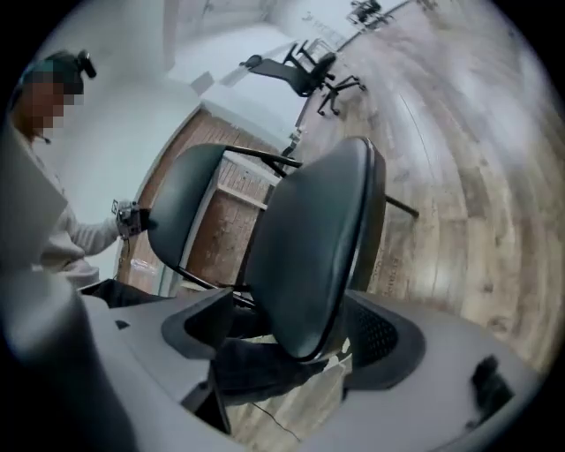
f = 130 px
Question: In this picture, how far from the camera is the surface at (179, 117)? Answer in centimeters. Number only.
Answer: 108

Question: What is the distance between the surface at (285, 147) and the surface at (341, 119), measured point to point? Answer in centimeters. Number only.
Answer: 96

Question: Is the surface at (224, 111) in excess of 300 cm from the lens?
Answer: No.

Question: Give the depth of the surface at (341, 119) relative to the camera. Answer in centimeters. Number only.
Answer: 101

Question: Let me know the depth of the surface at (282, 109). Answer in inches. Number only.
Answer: 78

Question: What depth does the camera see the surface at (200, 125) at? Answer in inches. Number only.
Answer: 52

